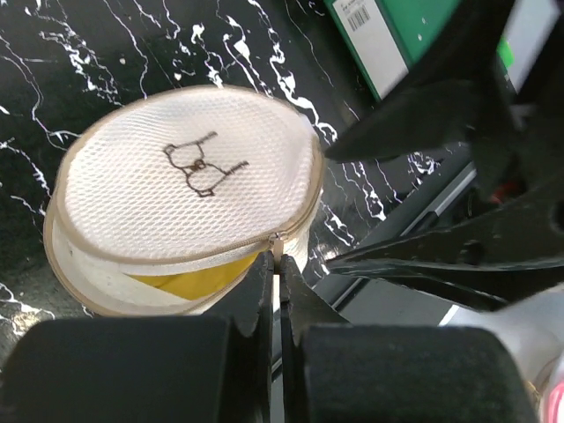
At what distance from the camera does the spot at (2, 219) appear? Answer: Approximately 25.8 centimeters
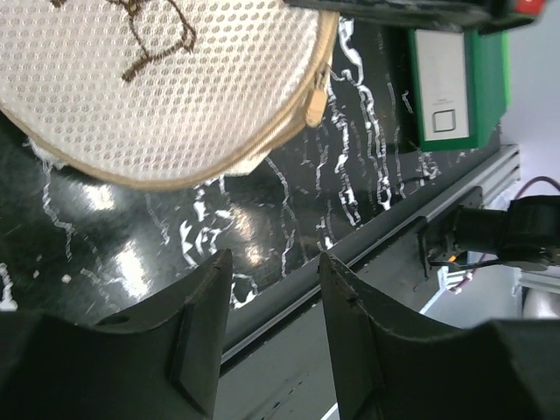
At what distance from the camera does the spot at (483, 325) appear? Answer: Approximately 3.7 centimeters
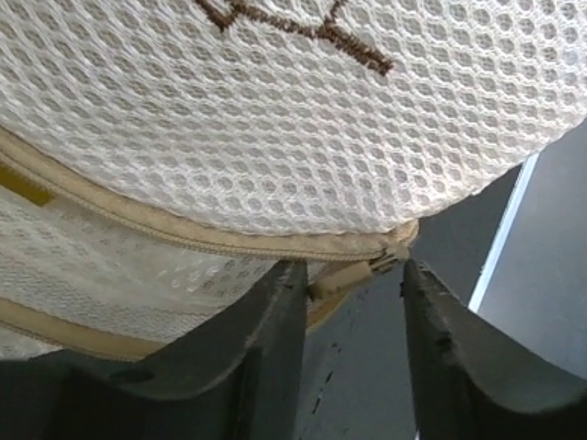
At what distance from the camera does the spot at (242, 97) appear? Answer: Approximately 11.2 centimeters
